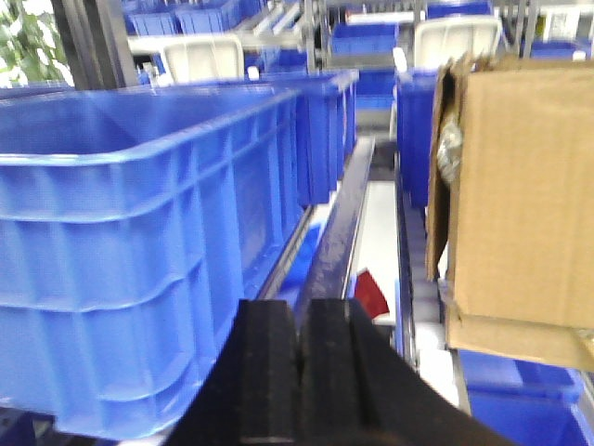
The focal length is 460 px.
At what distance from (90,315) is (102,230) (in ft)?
0.17

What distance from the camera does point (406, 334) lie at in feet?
1.23

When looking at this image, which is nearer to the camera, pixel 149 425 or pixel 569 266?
pixel 149 425

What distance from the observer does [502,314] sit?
300 mm

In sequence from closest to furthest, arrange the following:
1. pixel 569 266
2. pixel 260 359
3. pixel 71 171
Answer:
pixel 260 359
pixel 71 171
pixel 569 266

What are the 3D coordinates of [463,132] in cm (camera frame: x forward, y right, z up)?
(27.8, 10.2, 4.8)

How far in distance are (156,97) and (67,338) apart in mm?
450

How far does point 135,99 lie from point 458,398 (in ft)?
1.80

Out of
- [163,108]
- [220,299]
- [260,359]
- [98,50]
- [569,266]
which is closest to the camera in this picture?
[260,359]

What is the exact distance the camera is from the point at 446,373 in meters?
0.31

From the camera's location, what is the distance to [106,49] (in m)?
0.83

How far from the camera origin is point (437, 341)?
0.34m

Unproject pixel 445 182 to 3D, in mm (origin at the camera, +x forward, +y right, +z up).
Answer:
(310, 102, 20)

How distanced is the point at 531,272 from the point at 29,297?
289mm

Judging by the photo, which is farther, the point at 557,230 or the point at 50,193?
the point at 557,230

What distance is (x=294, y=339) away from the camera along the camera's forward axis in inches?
3.86

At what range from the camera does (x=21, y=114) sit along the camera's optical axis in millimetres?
541

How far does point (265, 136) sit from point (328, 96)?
206 mm

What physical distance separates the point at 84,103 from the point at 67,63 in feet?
0.63

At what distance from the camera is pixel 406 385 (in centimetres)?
8.0

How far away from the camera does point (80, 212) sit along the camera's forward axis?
21.6 cm

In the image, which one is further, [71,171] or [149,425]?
[149,425]

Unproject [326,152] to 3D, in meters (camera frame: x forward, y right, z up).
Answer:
(0.627, 0.042, 0.081)
